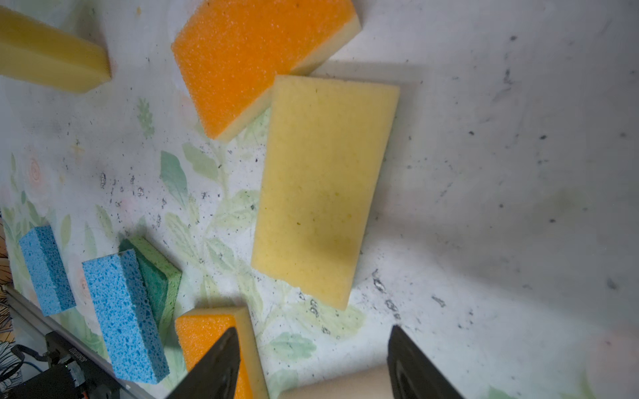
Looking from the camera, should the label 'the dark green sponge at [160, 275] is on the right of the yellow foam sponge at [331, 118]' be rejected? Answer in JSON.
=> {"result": "yes"}
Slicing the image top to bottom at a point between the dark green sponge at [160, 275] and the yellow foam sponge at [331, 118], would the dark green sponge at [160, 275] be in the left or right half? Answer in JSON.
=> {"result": "left"}
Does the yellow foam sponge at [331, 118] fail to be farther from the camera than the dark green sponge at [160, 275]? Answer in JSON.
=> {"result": "yes"}
